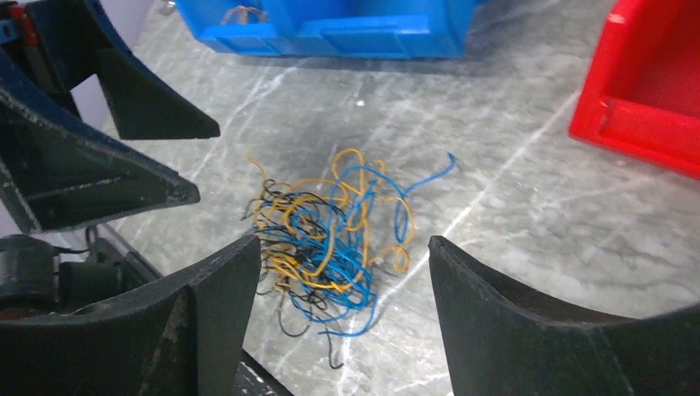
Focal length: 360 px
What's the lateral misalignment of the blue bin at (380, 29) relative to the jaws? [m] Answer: right 0.022
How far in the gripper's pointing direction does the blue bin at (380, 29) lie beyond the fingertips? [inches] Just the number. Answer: 7.1
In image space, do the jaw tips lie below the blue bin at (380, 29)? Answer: yes
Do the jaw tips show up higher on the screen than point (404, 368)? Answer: yes
